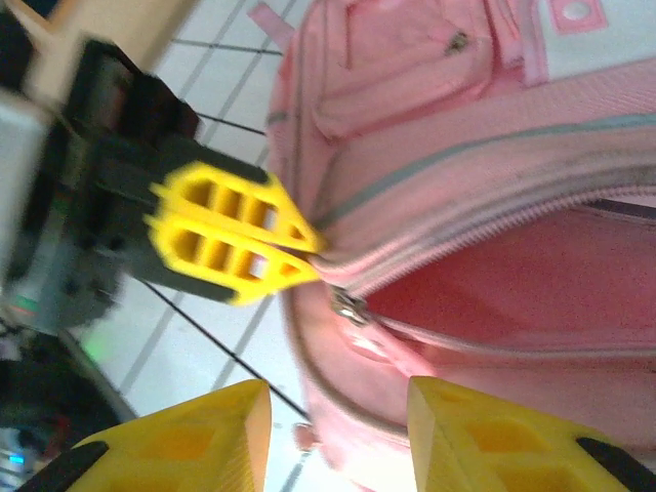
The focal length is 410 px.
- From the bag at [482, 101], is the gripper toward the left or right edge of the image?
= left
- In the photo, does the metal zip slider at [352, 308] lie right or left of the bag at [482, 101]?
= left
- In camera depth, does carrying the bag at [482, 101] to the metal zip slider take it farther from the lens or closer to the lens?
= closer
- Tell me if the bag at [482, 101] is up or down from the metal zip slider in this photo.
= up
